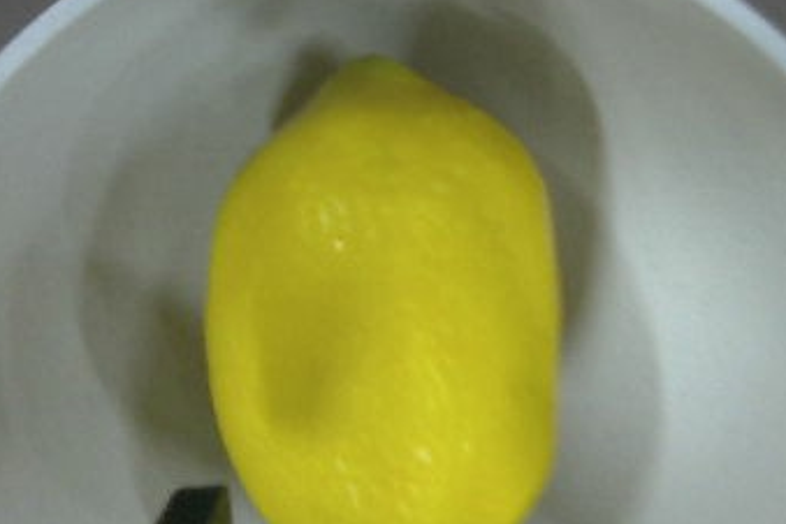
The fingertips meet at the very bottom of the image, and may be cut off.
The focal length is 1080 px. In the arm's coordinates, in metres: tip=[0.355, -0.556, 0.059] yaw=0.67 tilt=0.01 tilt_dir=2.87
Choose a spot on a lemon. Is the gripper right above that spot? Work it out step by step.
Lemon: at (383, 309)
Where the gripper would land: (548, 476)
Error right in the picture ≈ -0.024 m
Error up in the picture ≈ 0.031 m
Picture right, in the arm's axes = (cos(yaw), sin(yaw)) = (cos(0.67), sin(0.67)) = (0.784, 0.621)
Picture up, in the arm's axes = (-sin(yaw), cos(yaw)) = (-0.621, 0.784)
Move = error right × picture right + error up × picture up = -0.024 × (0.784, 0.621) + 0.031 × (-0.621, 0.784) = (-0.038, 0.009) m
Goal = tip + move = (0.355, -0.556) + (-0.038, 0.009) = (0.317, -0.547) m
Length of the move = √((-0.038)² + 0.009²) = 0.039 m
Lined up (within 0.02 m)? 0.039 ≥ 0.02, so no
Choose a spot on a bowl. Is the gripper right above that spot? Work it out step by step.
Bowl: at (750, 348)
Where the gripper would land: (548, 476)
Error right in the picture ≈ 0.039 m
Error up in the picture ≈ 0.012 m
Picture right, in the arm's axes = (cos(yaw), sin(yaw)) = (cos(0.67), sin(0.67)) = (0.784, 0.621)
Picture up, in the arm's axes = (-sin(yaw), cos(yaw)) = (-0.621, 0.784)
Move = error right × picture right + error up × picture up = 0.039 × (0.784, 0.621) + 0.012 × (-0.621, 0.784) = (0.023, 0.034) m
Goal = tip + move = (0.355, -0.556) + (0.023, 0.034) = (0.378, -0.522) m
Length of the move = √(0.023² + 0.034²) = 0.041 m
Lined up (within 0.02 m)? 0.041 ≥ 0.02, so no
